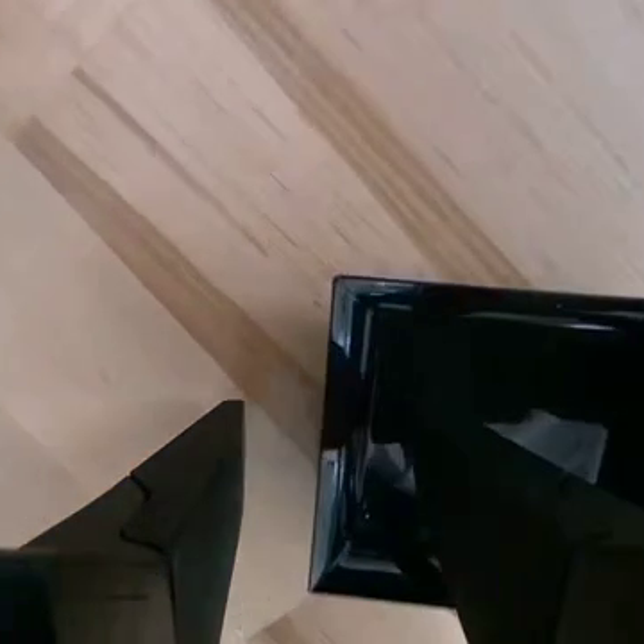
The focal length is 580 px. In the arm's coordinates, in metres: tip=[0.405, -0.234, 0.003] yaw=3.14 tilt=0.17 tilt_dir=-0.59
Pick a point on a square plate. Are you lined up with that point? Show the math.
Square plate: pixel (593, 392)
Where the gripper would land: (337, 419)
Gap right in the image ≈ 0.044 m
Gap up in the image ≈ 0.008 m
Image right, in the arm's axes = (cos(yaw), sin(yaw)) = (cos(3.14), sin(3.14)) = (-1.000, 0.002)
Image up, in the arm's axes = (-sin(yaw), cos(yaw)) = (-0.002, -1.000)
Move = gap right × image right + gap up × image up = 0.044 × (-1.000, 0.002) + 0.008 × (-0.002, -1.000) = (-0.044, -0.008) m
New position = tip + move = (0.405, -0.234) + (-0.044, -0.008) = (0.361, -0.242) m
Distance to move = √((-0.044)² + (-0.008)²) = 0.045 m
Lined up (within 0.02 m)? 0.045 ≥ 0.02, so no
